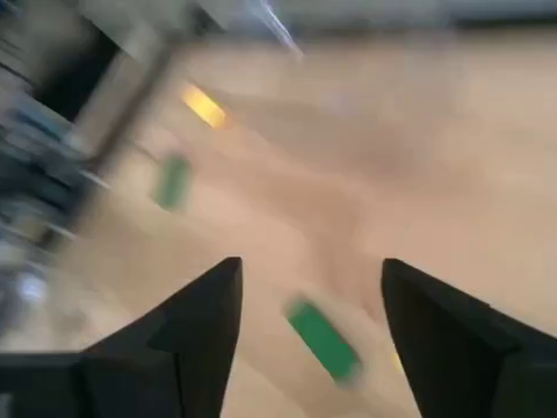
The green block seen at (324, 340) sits 302 millimeters from the camera.
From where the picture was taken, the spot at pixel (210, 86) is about 579 millimeters away.
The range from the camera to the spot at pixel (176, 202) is 506 millimeters.
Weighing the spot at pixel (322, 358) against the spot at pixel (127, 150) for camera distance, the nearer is the spot at pixel (322, 358).
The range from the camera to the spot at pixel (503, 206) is 268 millimeters.
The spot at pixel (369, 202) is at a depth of 336 millimeters.
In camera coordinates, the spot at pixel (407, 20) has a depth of 401 millimeters.
